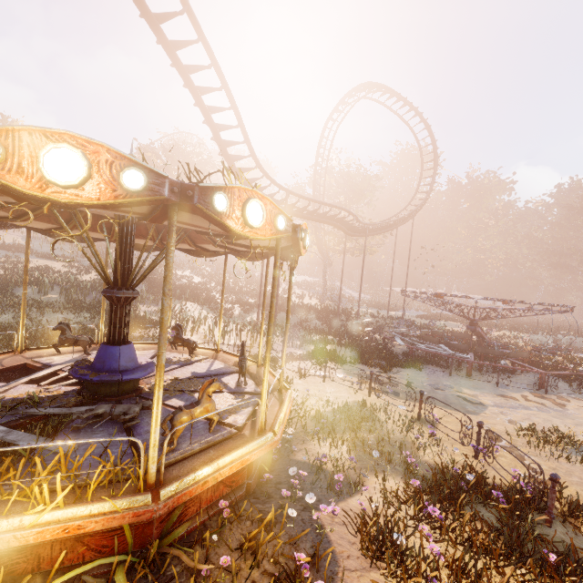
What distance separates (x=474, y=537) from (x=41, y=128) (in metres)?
7.53

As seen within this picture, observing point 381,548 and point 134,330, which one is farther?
point 134,330

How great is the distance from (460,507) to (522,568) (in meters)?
1.10

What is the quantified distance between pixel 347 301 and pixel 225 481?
4526cm

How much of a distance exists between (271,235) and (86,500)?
3.86 meters

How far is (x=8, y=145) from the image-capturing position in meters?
2.59

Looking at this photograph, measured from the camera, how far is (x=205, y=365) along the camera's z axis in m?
8.68

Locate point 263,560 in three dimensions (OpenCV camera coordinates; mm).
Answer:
(-367, 3551, 3846)

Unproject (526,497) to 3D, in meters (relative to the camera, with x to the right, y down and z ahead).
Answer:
(4.46, 3.92, 5.54)

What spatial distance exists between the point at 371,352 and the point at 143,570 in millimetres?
16402

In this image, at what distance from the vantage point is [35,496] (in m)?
3.23

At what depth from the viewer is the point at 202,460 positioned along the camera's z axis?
4.12 metres

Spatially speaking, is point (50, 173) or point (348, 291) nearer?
point (50, 173)

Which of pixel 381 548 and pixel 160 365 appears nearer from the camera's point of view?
pixel 160 365

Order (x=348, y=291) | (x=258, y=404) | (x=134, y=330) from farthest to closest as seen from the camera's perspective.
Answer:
(x=348, y=291), (x=134, y=330), (x=258, y=404)

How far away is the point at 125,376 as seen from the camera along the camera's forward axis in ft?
19.3

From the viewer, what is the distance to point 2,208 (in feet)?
17.1

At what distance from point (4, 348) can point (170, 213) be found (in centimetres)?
1228

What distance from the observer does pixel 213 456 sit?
4223 millimetres

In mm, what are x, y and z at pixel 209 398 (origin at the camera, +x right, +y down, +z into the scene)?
(-1312, 1723, 4691)

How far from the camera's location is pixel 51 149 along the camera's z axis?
2.67 meters

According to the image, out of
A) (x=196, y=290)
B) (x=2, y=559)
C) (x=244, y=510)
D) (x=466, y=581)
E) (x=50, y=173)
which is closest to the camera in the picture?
(x=50, y=173)

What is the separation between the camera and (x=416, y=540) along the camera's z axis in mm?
4797
